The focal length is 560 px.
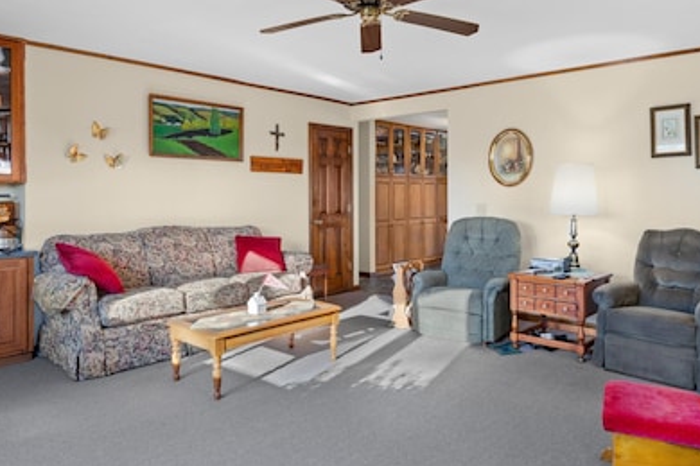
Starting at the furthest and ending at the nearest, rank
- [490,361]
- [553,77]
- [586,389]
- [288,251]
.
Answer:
[288,251], [553,77], [490,361], [586,389]

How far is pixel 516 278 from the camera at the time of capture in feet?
15.0

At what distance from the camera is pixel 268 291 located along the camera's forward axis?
5.05 metres

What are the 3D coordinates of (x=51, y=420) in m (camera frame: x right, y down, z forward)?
(-1.67, 1.04, 3.36)

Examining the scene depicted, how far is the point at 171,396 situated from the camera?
12.0 ft

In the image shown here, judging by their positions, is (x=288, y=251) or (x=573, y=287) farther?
(x=288, y=251)

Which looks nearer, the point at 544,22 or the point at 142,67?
the point at 544,22

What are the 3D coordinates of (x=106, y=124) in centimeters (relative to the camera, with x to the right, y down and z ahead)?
(-211, -96, 499)

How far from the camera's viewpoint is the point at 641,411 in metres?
2.34

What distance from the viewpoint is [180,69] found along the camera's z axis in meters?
5.35

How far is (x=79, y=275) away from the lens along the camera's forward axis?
4.20 m

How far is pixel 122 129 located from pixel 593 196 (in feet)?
13.5

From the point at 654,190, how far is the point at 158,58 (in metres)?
4.47

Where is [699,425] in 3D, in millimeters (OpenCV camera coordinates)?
(1425, 783, 2215)

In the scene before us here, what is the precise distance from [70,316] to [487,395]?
2908 millimetres

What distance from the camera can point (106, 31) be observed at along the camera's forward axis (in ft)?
13.7

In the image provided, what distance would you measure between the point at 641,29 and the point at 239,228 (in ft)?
13.1

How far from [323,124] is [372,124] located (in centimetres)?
114

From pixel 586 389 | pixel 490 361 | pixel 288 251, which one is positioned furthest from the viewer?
pixel 288 251

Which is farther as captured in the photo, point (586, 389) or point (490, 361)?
point (490, 361)

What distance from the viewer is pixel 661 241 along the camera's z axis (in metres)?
4.17

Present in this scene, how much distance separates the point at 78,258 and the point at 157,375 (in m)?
1.03

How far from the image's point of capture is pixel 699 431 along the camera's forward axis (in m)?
2.19
